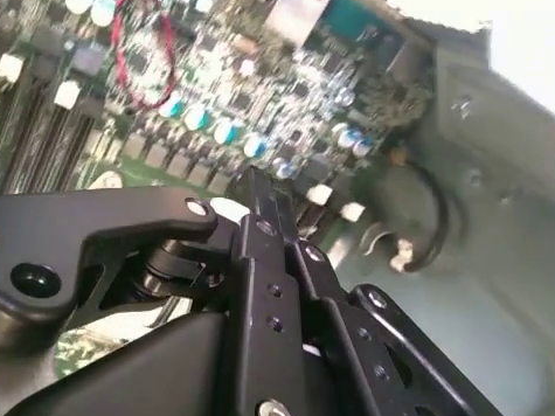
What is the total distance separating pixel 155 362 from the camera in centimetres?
7.1

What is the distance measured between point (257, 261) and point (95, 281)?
0.034m

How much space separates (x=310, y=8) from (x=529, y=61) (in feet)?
0.342

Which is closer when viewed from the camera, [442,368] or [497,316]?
[442,368]

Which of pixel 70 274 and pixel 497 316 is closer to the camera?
pixel 70 274

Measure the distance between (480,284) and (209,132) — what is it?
125mm

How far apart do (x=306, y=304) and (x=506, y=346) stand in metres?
0.091

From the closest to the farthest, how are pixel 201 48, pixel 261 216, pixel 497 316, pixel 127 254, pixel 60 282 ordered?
pixel 60 282 → pixel 127 254 → pixel 261 216 → pixel 497 316 → pixel 201 48

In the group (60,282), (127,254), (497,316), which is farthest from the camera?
(497,316)

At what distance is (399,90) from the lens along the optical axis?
0.716 ft

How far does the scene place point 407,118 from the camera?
226 mm

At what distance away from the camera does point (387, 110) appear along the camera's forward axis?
0.221 m

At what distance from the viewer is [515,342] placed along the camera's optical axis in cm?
15.6

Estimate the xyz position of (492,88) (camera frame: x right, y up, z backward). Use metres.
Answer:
(0.062, 0.035, -0.139)

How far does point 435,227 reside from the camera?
0.641 ft

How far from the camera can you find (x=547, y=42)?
0.236ft

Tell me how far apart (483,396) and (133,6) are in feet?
0.552

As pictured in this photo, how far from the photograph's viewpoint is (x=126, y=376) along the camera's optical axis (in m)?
0.065

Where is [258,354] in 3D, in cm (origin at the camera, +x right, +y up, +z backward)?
(-0.3, -2.3, -7.3)

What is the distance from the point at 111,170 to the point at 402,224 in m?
0.134

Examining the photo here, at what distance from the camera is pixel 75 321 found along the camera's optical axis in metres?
0.088

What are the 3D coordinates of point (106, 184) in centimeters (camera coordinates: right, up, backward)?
(-7.7, 1.1, -20.3)
